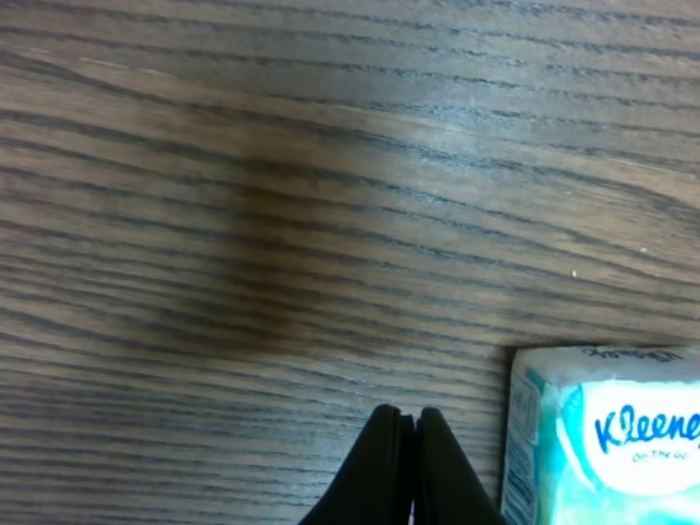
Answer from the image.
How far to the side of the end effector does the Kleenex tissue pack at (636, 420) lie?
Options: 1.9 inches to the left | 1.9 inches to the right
1.9 inches to the right

